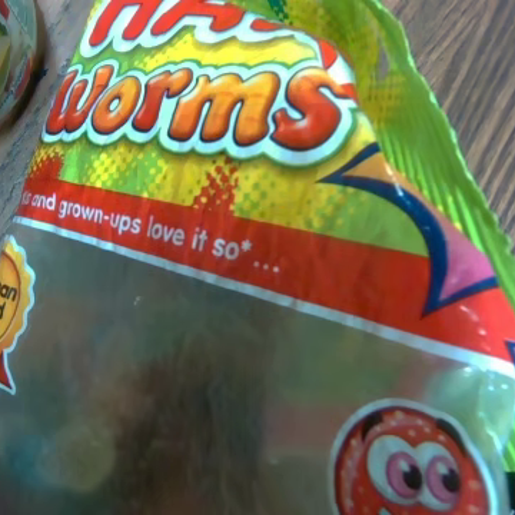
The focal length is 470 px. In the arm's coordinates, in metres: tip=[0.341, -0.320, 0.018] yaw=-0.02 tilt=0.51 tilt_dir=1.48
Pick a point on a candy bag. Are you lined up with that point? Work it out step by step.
Candy bag: pixel (258, 352)
Where the gripper would land: (189, 422)
Offset right in the image ≈ 0.008 m
Offset up in the image ≈ 0.020 m
Image right, in the arm's axes = (cos(yaw), sin(yaw)) = (cos(-0.02), sin(-0.02)) = (1.000, -0.020)
Image up, in the arm's axes = (-sin(yaw), cos(yaw)) = (0.020, 1.000)
Move = offset right × image right + offset up × image up = 0.008 × (1.000, -0.020) + 0.020 × (0.020, 1.000) = (0.008, 0.020) m
Target = tip + move = (0.341, -0.320) + (0.008, 0.020) = (0.349, -0.300) m
Length of the move = √(0.008² + 0.020²) = 0.022 m
Lined up (within 0.02 m)? 0.022 ≥ 0.02, so no
